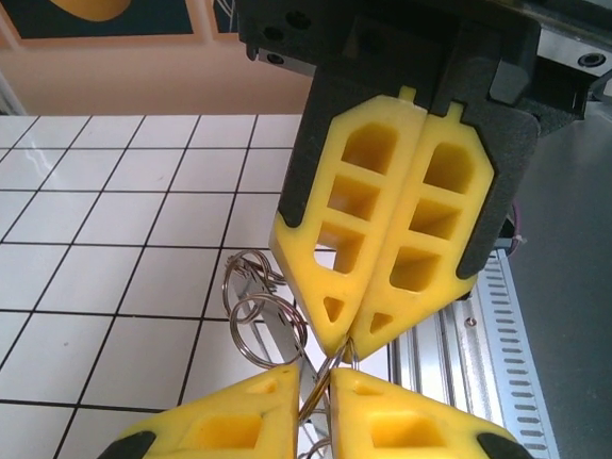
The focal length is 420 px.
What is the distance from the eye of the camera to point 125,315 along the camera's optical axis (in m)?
0.466

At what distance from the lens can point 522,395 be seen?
1.251 feet

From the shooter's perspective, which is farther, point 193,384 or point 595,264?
point 595,264

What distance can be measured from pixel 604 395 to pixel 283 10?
44.0 centimetres

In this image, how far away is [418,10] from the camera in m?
0.093

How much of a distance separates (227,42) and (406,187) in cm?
68.9

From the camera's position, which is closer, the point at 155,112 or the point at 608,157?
the point at 608,157

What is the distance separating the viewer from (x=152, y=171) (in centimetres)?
63.2

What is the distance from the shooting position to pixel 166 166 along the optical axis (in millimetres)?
639

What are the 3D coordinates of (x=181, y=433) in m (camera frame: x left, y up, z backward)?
(0.019, -0.031, -0.064)

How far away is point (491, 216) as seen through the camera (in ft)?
0.322

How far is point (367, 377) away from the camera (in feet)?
0.277

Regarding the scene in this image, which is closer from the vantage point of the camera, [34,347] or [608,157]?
[34,347]

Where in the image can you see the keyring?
[255, 310]

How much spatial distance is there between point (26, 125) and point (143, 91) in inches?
8.27

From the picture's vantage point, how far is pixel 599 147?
60.5 centimetres

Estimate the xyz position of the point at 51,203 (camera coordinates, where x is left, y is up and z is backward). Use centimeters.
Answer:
(36.2, 3.6, -59.7)

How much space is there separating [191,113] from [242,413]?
791mm
